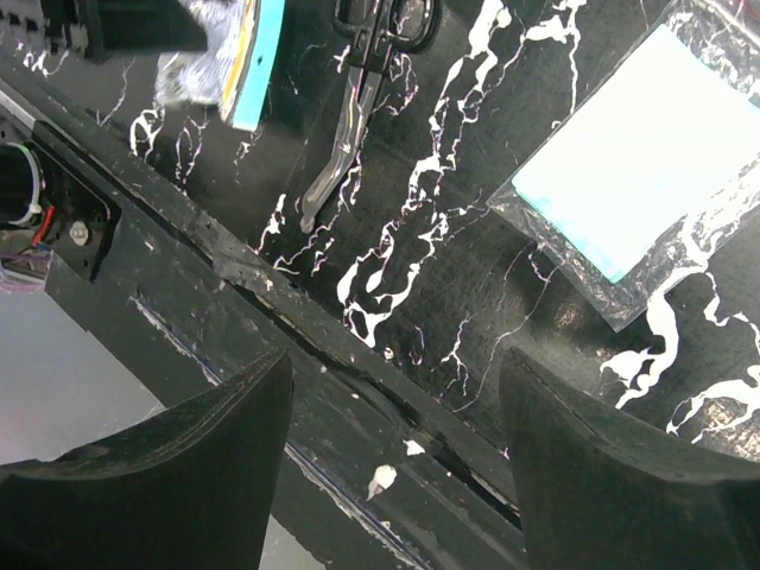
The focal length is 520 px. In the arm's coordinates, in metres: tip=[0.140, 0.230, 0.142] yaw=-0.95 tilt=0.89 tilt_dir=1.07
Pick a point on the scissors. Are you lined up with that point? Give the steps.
Scissors: at (377, 36)
Going straight down, the gripper lands at: (512, 305)
Gap right in the picture ≈ -0.075 m
Gap up in the picture ≈ 0.143 m
Picture right, in the arm's axes = (cos(yaw), sin(yaw)) = (cos(-0.95), sin(-0.95)) = (0.582, -0.813)
Picture up, in the arm's axes = (-sin(yaw), cos(yaw)) = (0.813, 0.582)
Move = gap right * picture right + gap up * picture up = -0.075 * (0.582, -0.813) + 0.143 * (0.813, 0.582) = (0.073, 0.144) m
Goal = tip + move = (0.140, 0.230) + (0.073, 0.144) = (0.213, 0.374) m
Distance to move = sqrt(0.073^2 + 0.144^2) = 0.161 m
Lined up (within 0.02 m)? 0.161 >= 0.02, so no
